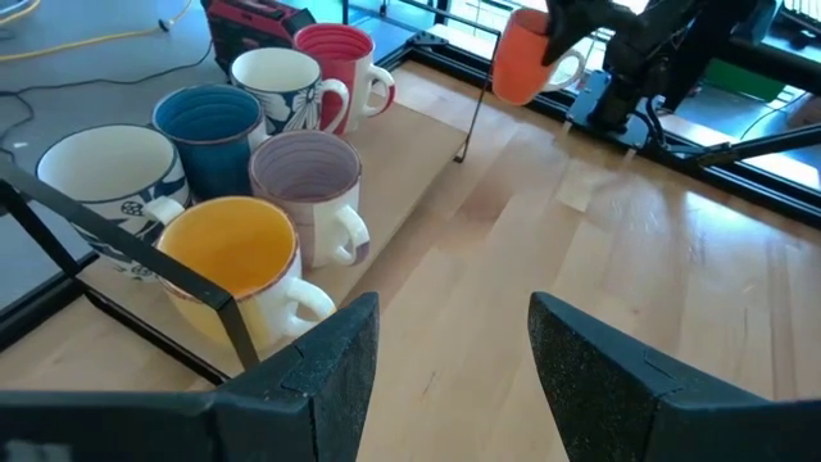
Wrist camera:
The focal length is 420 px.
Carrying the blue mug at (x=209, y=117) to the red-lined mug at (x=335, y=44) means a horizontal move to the right in the frame.
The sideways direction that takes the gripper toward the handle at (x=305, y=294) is left.
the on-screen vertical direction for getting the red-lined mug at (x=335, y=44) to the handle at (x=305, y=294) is down
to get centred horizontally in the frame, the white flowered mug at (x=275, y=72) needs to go right.
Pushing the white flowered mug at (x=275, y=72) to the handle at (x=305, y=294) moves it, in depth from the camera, closer
